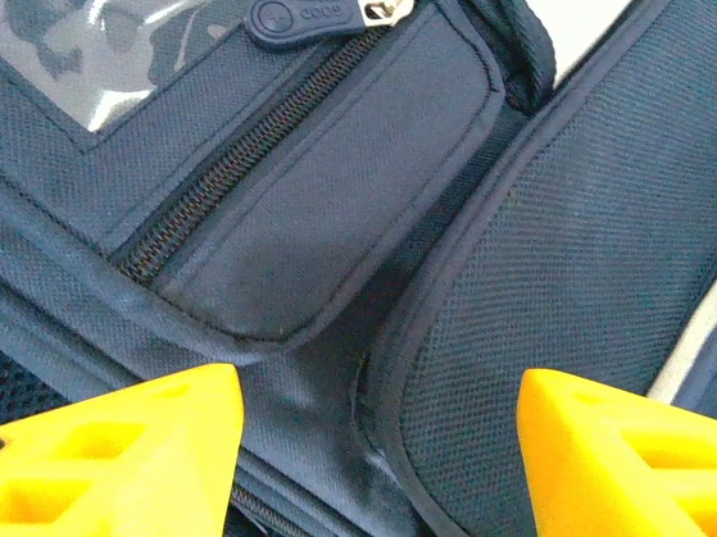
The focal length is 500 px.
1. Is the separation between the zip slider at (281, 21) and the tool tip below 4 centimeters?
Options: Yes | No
No
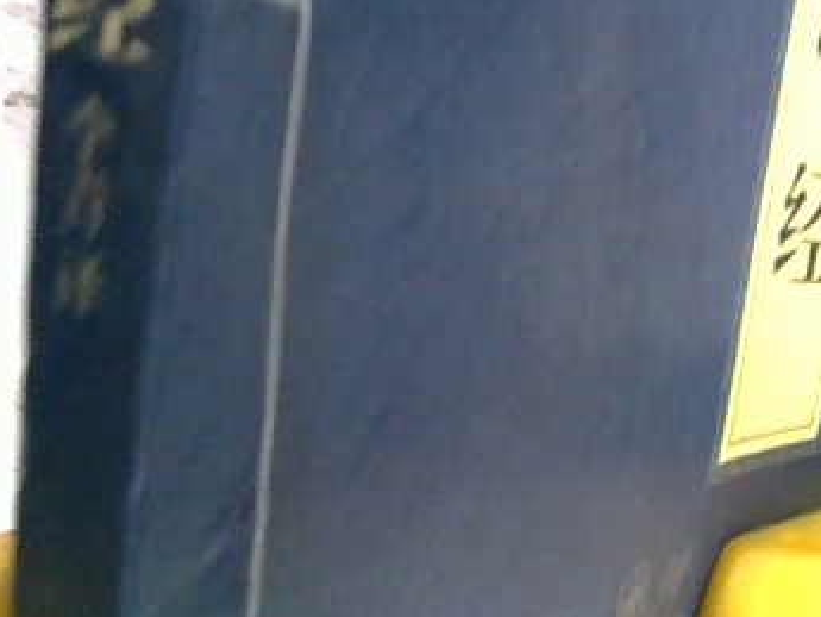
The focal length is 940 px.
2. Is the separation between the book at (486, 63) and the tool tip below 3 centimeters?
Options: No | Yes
No
